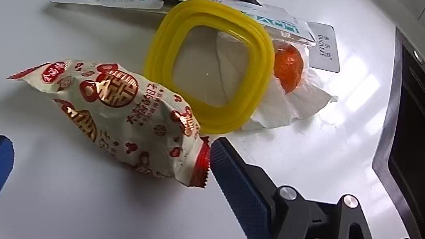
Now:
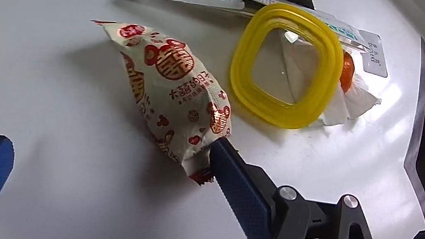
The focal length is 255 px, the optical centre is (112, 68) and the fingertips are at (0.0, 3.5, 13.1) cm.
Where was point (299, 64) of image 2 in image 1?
[234, 62]
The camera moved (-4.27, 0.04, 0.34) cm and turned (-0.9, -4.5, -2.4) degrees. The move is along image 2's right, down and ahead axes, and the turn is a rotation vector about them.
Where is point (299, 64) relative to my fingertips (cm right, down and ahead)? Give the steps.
In image 1: (234, 62)
Lens distortion: too large to triangulate
Depth by eye ≈ 15.2 cm
Right of the camera ≈ 13.9 cm
Down from the camera ≈ -0.3 cm
Offset = (right, down, depth) − fingertips = (13.9, -0.3, 15.2) − (0.0, 3.5, 13.1) = (13.9, -3.8, 2.1) cm
Is that point where the fingertips would close? no
